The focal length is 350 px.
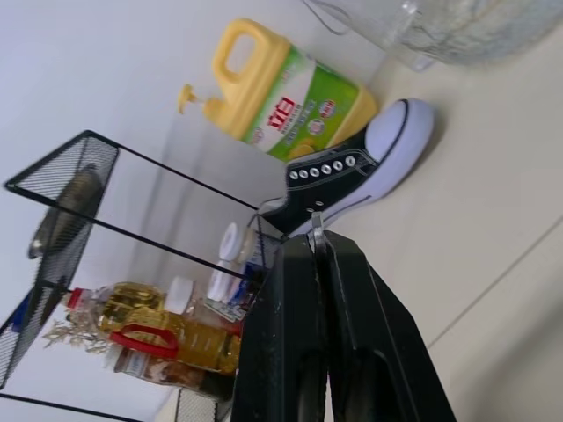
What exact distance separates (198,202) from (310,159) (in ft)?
0.892

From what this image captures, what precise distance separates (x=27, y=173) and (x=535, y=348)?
445 millimetres

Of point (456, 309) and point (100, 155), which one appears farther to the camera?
point (100, 155)

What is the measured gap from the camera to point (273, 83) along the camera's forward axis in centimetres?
43.0

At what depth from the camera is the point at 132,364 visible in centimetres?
49.7

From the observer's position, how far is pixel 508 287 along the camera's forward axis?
0.214 meters

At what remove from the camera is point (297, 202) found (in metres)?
0.451

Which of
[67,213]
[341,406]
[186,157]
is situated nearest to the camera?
[341,406]

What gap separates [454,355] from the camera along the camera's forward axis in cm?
22.8

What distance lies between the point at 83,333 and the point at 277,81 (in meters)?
0.500

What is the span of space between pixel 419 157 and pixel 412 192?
4.0cm

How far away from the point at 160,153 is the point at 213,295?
24.9cm

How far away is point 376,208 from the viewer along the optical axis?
1.251 ft

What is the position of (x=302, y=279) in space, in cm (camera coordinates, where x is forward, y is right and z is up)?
(7.2, 0.5, -1.4)

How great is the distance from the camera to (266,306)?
0.233ft

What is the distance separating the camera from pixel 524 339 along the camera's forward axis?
0.193 meters

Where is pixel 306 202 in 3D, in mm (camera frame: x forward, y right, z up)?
(440, 37, 10)

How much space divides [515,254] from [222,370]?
43.8cm

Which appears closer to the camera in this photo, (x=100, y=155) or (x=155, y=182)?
(x=100, y=155)

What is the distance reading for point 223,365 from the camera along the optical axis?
526mm

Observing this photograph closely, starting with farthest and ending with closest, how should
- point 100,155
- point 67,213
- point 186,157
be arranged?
point 186,157 → point 100,155 → point 67,213

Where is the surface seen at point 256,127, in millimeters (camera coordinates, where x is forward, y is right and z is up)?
(458, -28, 110)
